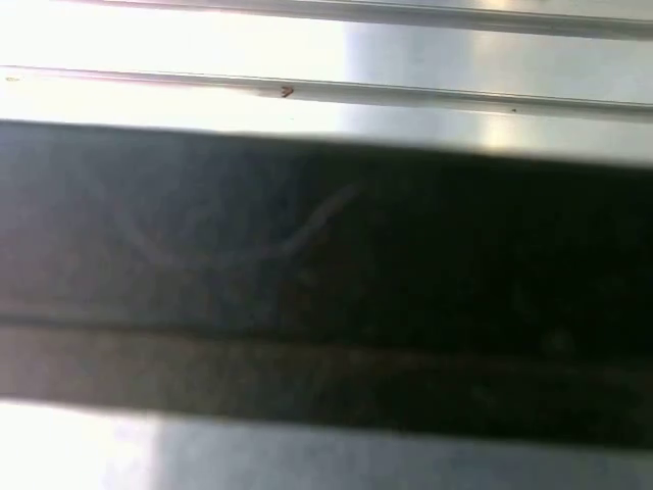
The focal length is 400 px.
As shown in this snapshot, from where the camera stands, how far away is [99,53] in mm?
197

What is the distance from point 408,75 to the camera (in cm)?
19.5

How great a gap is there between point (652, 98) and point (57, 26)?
0.952 ft

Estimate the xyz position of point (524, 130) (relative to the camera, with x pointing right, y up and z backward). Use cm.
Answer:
(9.5, 5.7, -19.1)

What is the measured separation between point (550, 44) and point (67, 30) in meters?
0.236

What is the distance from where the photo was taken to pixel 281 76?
0.196 m

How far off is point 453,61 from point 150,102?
0.148 metres

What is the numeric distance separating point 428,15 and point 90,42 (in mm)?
166

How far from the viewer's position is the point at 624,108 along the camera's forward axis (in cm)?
19.4

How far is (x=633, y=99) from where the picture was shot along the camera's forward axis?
19.0 centimetres

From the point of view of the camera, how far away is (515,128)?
0.191 metres

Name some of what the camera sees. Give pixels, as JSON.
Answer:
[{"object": "dark band", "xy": [327, 285]}]

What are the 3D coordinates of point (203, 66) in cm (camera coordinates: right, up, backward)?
(-6.0, 9.0, -19.6)

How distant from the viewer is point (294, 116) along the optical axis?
19.3 cm

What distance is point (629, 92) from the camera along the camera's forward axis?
0.191m
